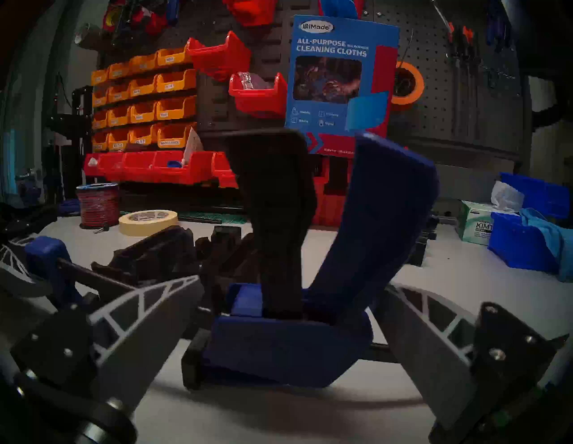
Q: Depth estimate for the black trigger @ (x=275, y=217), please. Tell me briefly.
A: It's about 7.9 cm away.
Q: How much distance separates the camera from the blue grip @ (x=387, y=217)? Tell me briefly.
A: Its depth is about 6.6 cm.
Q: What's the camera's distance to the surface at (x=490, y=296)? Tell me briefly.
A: About 22.6 cm from the camera.
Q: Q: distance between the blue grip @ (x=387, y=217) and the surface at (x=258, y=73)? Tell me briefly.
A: About 63.3 cm, straight-line.
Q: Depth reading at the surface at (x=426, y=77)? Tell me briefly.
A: 47.7 cm or so.
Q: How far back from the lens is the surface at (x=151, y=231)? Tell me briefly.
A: The surface at (x=151, y=231) sits about 39.0 cm away.
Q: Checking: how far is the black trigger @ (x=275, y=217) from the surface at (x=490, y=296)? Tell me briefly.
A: approx 31.8 cm
